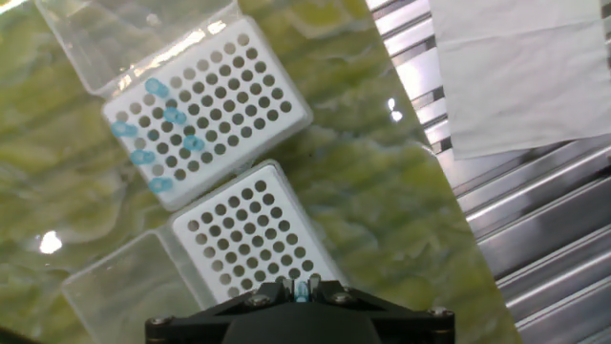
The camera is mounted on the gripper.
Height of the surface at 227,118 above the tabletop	6 cm
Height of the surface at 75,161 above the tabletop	0 cm
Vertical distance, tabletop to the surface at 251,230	5 cm
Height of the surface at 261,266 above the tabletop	6 cm
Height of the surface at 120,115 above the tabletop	6 cm
